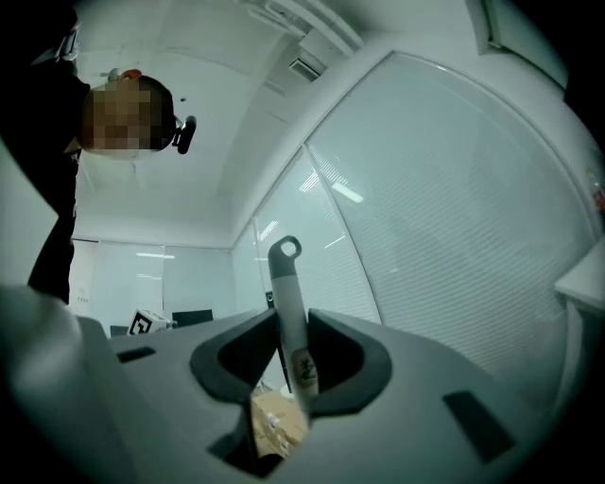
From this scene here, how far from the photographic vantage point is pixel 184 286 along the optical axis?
1.878 meters

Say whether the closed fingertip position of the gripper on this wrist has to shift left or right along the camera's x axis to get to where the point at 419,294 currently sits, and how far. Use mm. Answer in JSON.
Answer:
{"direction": "right", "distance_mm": 539}

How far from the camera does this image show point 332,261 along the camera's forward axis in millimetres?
890

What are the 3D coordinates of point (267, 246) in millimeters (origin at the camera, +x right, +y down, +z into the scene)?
(-360, 53, 1566)

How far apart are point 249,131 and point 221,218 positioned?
5.818 feet

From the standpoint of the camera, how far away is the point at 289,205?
128.5 centimetres

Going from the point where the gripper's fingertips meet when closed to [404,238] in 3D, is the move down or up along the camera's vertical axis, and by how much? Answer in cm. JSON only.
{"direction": "up", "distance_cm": 6.6}

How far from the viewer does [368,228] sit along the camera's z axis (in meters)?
0.722

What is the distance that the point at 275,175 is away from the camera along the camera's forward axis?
1474mm

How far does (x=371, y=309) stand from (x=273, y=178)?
1.504m

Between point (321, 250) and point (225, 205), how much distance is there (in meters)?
2.837

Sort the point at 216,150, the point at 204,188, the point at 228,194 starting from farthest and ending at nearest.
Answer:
the point at 228,194 → the point at 204,188 → the point at 216,150

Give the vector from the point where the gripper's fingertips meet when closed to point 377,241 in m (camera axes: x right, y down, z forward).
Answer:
(0.408, -0.053, 0.573)

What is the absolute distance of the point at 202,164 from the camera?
7.099 ft

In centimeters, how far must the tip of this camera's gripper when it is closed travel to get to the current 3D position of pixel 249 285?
197.6

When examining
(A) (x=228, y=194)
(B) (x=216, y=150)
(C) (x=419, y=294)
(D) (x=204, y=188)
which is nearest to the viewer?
(C) (x=419, y=294)

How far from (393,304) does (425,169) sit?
0.658 metres

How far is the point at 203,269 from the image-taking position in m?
2.175

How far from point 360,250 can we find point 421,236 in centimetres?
31.4

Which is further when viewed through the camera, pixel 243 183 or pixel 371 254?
pixel 243 183

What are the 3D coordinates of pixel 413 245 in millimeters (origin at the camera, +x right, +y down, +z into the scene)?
(514, 17, 543)

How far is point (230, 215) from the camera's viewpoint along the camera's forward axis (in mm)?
2886

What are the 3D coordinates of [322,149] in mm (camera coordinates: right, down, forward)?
(182, -715, 996)

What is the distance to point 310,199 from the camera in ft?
3.541

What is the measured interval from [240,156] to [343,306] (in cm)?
273.3

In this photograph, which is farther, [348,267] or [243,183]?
[243,183]

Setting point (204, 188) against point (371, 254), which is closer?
point (371, 254)
